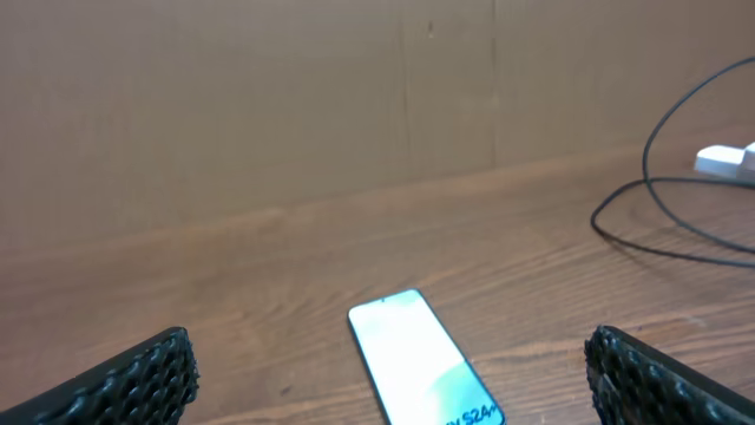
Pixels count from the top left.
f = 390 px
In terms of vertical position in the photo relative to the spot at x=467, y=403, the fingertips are further up.
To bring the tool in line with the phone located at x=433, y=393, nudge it right.
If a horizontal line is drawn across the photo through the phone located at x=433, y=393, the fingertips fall above it.
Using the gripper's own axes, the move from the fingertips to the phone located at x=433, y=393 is 4.0 cm right, 16.6 cm down and 11.9 cm forward.
